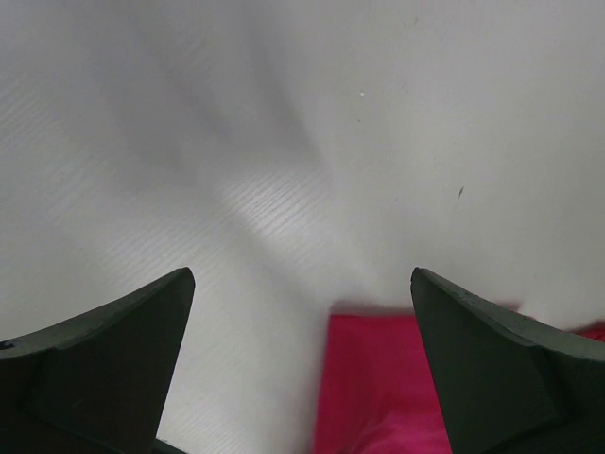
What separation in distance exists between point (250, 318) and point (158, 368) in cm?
12.4

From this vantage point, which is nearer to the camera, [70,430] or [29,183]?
[70,430]

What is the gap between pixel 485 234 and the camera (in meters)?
0.27

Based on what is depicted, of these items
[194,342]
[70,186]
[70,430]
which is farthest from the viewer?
[194,342]

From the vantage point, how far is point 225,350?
0.801 feet

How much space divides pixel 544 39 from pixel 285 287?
0.710 feet

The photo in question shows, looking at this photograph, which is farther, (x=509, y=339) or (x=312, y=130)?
(x=312, y=130)

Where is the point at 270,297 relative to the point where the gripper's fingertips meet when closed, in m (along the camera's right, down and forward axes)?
(-0.017, 0.023, 0.087)

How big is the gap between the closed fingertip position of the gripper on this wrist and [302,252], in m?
0.08

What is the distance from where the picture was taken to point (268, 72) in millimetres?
178

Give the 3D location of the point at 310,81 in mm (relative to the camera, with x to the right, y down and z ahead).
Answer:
(5, -76, 186)

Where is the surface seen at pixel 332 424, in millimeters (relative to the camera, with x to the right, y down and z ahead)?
(27, 156, 306)

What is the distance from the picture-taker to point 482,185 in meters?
0.25

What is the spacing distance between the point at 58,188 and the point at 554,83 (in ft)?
0.95

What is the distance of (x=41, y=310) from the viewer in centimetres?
19.6

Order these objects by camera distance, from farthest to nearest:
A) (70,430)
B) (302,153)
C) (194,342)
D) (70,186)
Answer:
(194,342) > (302,153) > (70,186) > (70,430)

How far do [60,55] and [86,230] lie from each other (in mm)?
79

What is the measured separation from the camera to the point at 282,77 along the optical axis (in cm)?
18.1

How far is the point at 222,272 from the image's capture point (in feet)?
0.72

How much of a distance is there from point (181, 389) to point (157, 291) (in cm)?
15.9

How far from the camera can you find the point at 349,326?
26.8 centimetres

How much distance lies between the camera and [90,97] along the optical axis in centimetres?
16.1

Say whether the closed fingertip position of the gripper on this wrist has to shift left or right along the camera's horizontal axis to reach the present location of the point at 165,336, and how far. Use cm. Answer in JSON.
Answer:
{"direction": "left", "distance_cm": 4.2}

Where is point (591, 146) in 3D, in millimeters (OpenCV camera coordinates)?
(213, -65, 268)

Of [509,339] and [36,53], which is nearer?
[509,339]

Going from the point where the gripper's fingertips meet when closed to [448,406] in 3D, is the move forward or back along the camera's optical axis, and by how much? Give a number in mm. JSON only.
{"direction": "back", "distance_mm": 36}

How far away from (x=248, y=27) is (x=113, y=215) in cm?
11.0
